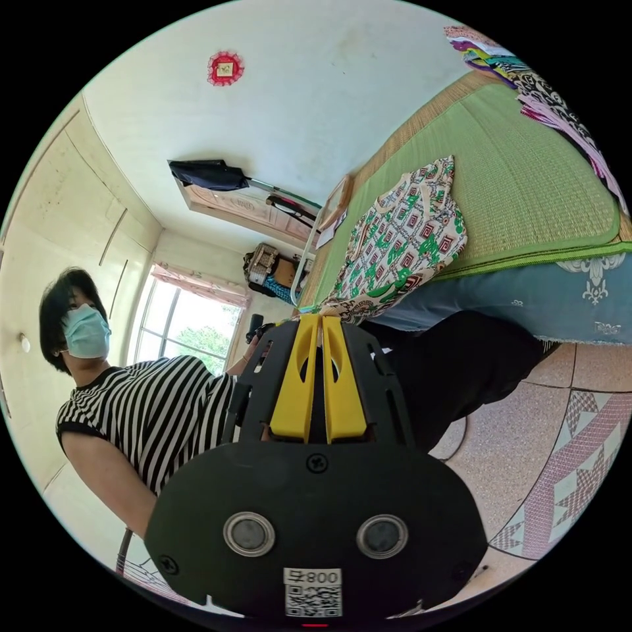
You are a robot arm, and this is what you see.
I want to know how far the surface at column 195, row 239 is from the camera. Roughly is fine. 3.2 m
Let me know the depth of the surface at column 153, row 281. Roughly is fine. 3.0 m
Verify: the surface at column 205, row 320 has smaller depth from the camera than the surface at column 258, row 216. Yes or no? No
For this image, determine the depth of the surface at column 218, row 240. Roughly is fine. 3.2 m
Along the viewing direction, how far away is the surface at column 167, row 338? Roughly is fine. 3.2 m
